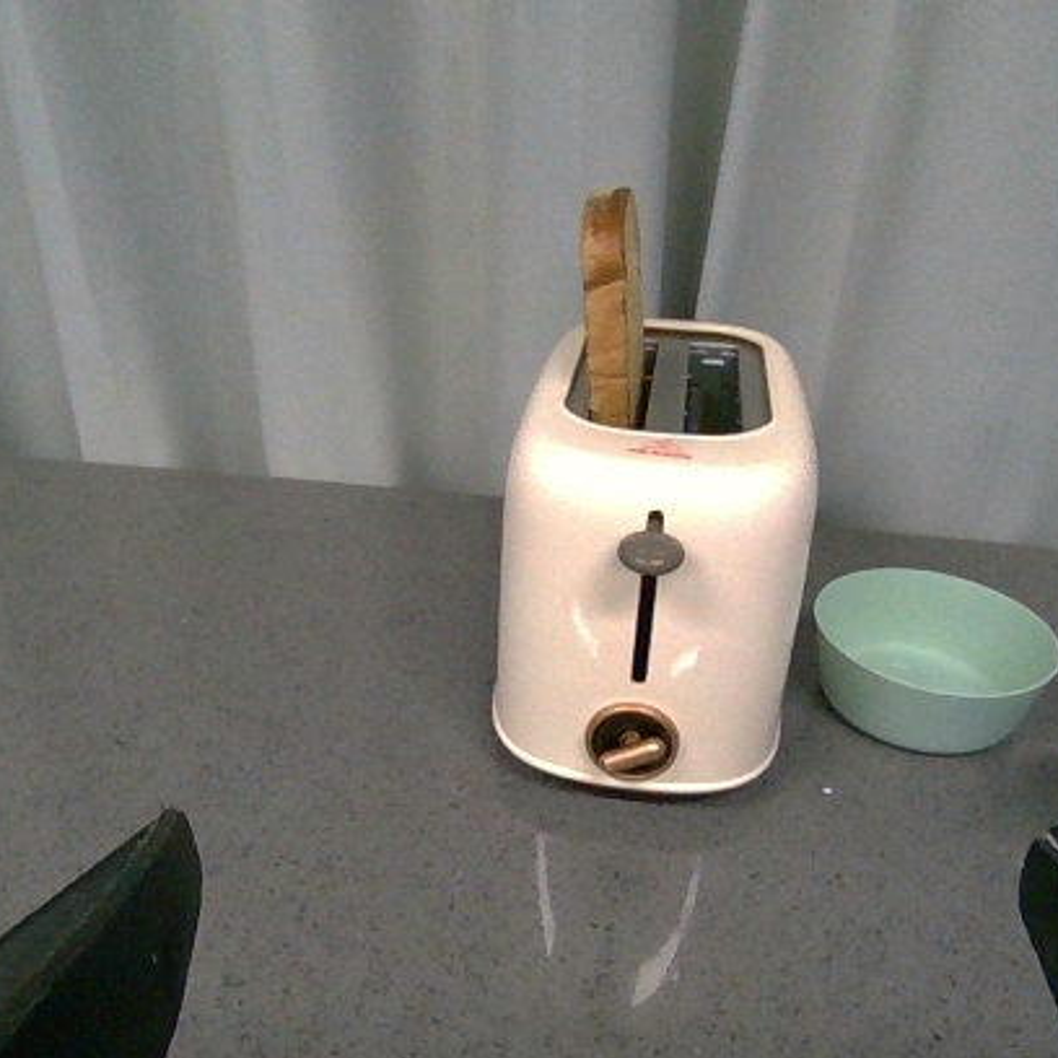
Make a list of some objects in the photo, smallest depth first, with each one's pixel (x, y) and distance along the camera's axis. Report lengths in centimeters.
1. cream toaster: [652, 571], 36.7 cm
2. bread slice: [610, 247], 42.1 cm

